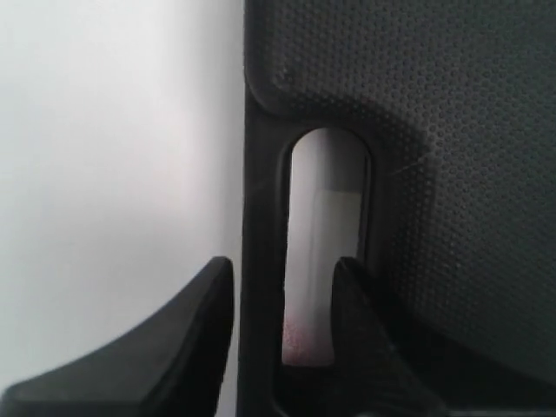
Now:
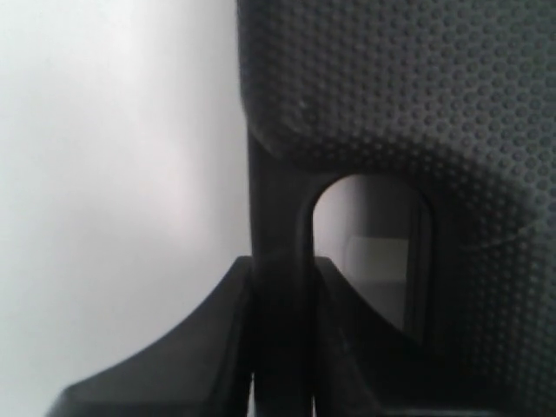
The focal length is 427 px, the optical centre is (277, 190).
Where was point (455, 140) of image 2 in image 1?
[379, 98]
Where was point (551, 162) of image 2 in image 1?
[438, 113]
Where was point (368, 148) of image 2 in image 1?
[325, 102]
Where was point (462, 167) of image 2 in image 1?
[384, 116]
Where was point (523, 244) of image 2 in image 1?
[421, 168]
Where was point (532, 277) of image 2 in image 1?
[426, 191]
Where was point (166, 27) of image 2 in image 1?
[183, 17]
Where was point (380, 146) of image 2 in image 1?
[333, 101]
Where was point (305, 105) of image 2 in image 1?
[286, 71]
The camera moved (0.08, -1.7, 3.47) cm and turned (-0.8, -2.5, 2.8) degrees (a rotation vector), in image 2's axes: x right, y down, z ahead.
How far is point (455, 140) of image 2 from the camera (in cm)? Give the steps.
Same point in image 1: (379, 98)
Lens distortion: small
Without the rotation = (379, 98) rotated by (0.8, 2.5, -2.8) degrees = (394, 85)
Parallax in x = 394 - 455 = -61 px
Pixels from centre = 394 - 277 = 117 px
Depth = (focal length · move right - pixels from centre · move ahead) / parallax = (427 · 0.08 - 117 · 3.47) / (-61) = (34.16 - 405.99) / (-61) = -371.83 / (-61) = 6.1 cm
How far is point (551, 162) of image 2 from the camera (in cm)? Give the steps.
Same point in image 1: (438, 113)
Lens distortion: small
Without the rotation = (438, 113) rotated by (0.8, 2.5, -2.8) degrees = (456, 97)
Parallax in x = 456 - 551 = -95 px
Pixels from centre = 456 - 277 = 179 px
Depth = (focal length · move right - pixels from centre · move ahead) / parallax = (427 · 0.08 - 179 · 3.47) / (-95) = (34.16 - 621.13) / (-95) = -586.97 / (-95) = 6.2 cm
